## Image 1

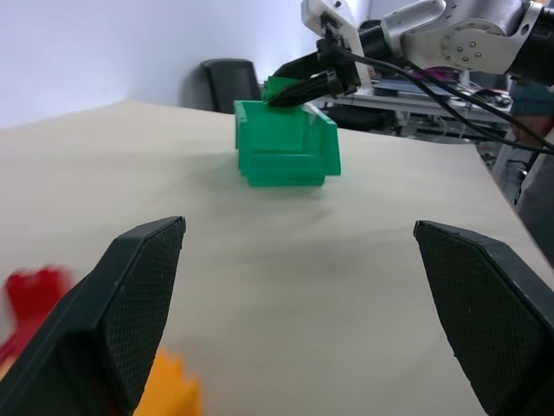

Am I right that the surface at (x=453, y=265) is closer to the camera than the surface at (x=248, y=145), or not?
Yes
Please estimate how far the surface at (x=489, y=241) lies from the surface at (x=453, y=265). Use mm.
About 10 mm
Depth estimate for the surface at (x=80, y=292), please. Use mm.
About 61 mm
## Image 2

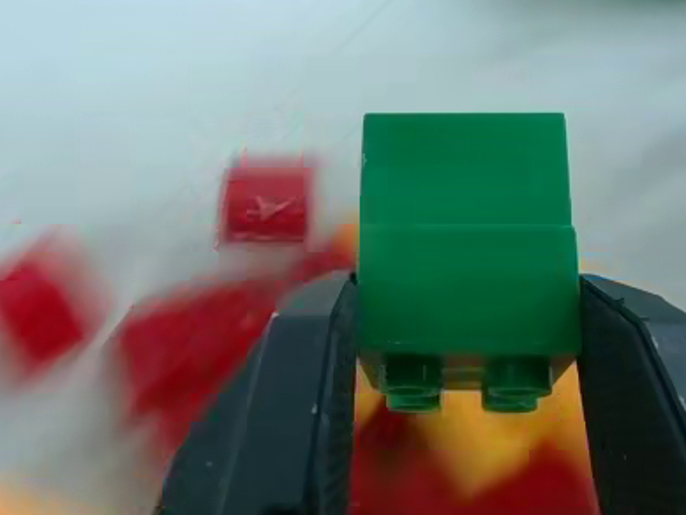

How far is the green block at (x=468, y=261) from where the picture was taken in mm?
About 97 mm
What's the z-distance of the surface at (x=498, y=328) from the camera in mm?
About 94 mm
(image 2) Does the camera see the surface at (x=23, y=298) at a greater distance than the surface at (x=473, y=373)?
Yes
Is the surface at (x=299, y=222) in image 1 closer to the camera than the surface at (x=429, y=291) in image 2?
No
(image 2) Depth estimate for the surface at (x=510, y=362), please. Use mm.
About 96 mm
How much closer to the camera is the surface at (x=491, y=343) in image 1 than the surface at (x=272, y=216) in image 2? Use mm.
186 mm
